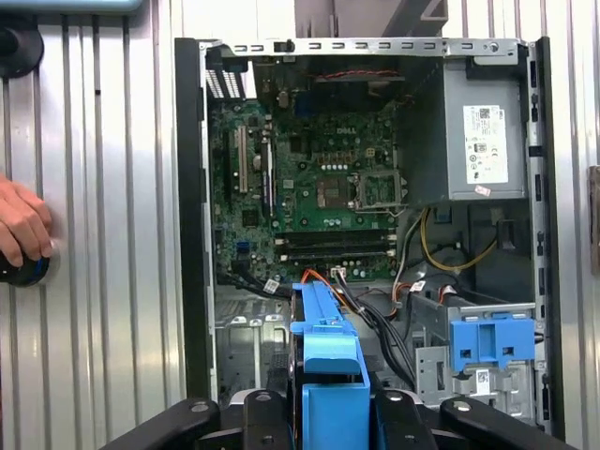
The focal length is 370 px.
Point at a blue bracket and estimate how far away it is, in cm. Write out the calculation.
Location: (502, 339)
Edges: (451, 344), (533, 338)
Size in pixels = sqrt((533 - 451)**2 + (344 - 338)**2) = 82 px
Real size ~ 8.2 cm
Depth = focal length * real size / size in pixels = 370 * 8.2 / 82 = 37.0 cm
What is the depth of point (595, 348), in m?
0.543
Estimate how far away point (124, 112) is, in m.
0.505
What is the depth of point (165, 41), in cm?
51.0
